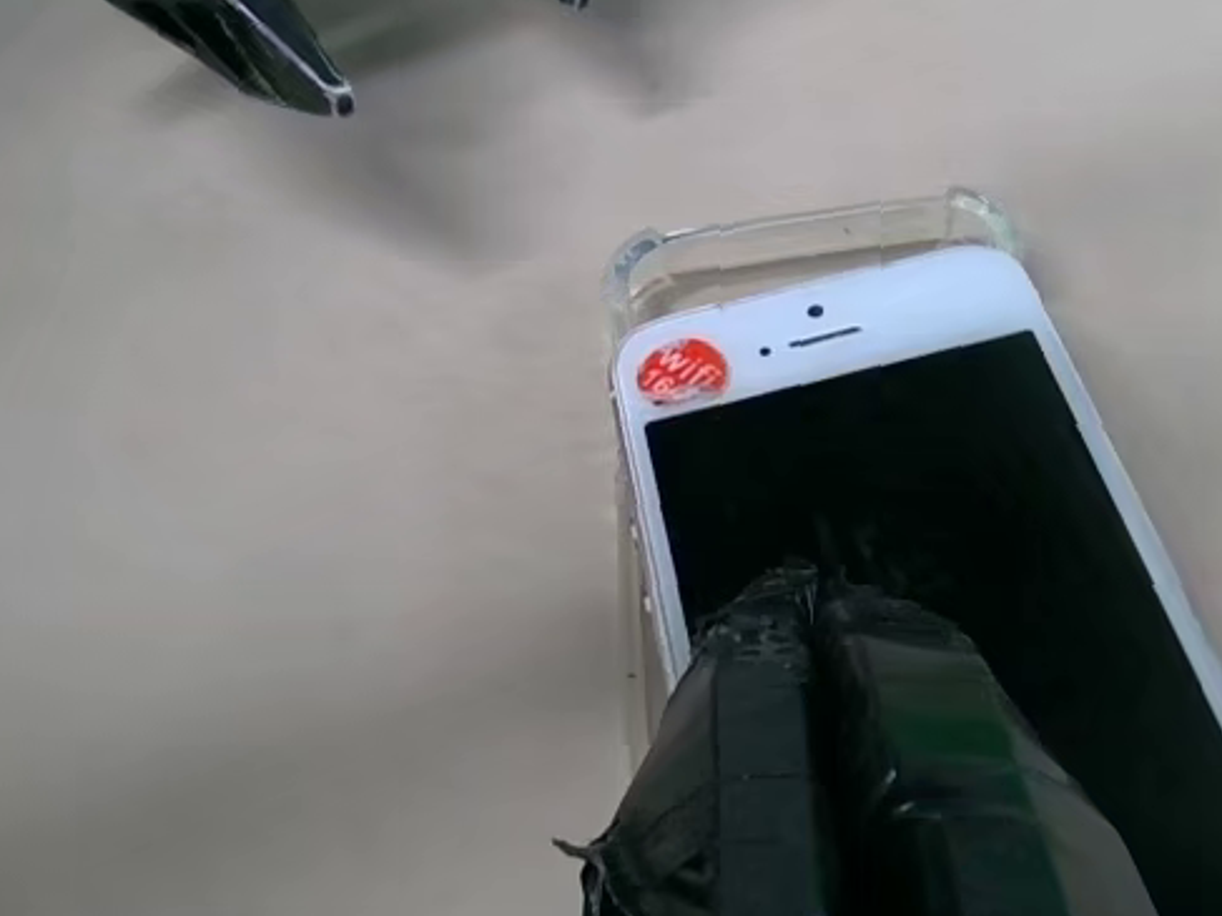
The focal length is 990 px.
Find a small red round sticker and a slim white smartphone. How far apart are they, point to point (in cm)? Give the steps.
Small red round sticker: pixel (678, 370), depth ≈ 13.2 cm
Slim white smartphone: pixel (884, 425), depth ≈ 12.6 cm
Offset in the image plane ≈ 2.7 cm
Depth offset = 13.2 − 12.6 = 0.6 cm
Distance = √(offset in the image plane² + depth offset²) = √(2.7² + 0.6²) = 2.8 cm
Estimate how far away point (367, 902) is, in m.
0.111
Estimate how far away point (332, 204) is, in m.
0.165
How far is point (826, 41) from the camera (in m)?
0.170
